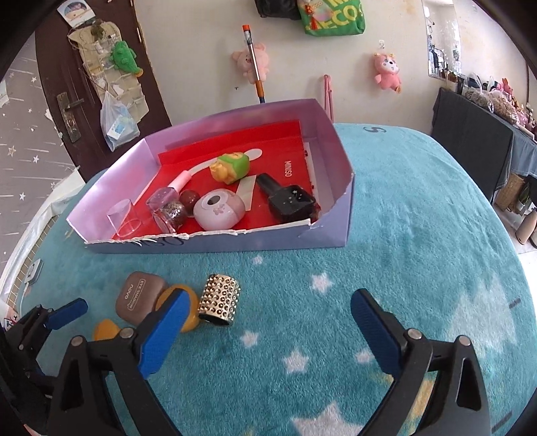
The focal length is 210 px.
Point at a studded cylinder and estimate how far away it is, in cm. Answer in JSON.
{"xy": [219, 305], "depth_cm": 11.9}
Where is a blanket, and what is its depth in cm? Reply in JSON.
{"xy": [419, 234], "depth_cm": 14.6}
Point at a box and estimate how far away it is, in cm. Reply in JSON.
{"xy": [339, 231], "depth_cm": 14.0}
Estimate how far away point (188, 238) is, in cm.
14.4
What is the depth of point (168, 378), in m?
0.105
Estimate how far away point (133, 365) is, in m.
0.048
